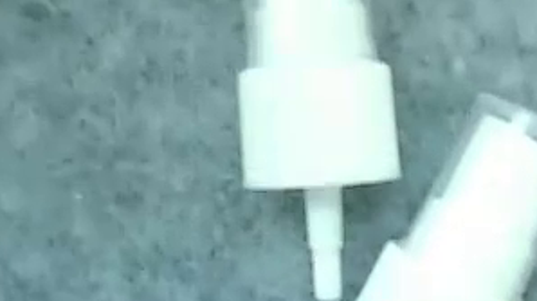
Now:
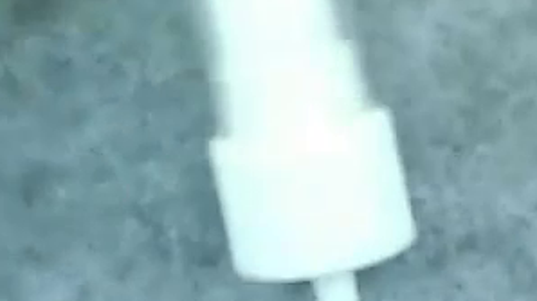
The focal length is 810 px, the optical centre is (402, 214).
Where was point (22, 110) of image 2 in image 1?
hidden
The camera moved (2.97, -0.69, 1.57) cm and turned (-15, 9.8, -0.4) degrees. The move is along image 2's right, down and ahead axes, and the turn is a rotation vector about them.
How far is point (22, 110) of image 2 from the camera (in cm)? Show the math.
Same point in image 1: hidden, so can't triangulate
Estimated depth ≈ 11.0 cm
